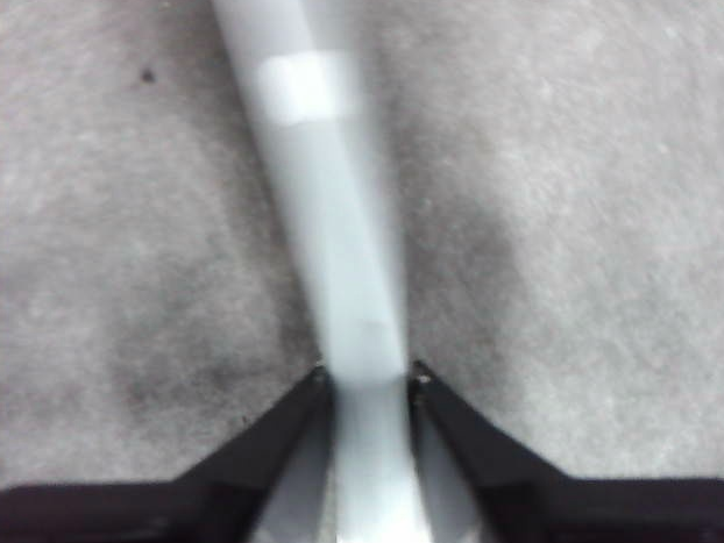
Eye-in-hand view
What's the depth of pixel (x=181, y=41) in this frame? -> 13.5 cm
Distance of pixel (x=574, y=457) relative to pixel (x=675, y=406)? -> 3.1 cm
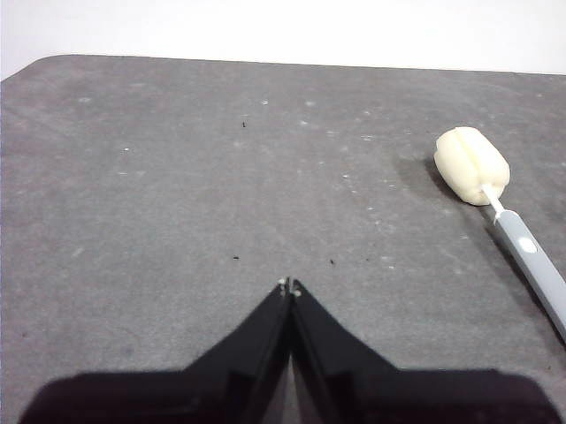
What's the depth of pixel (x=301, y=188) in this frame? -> 37.8 cm
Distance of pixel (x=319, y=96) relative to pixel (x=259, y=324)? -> 51.7 cm
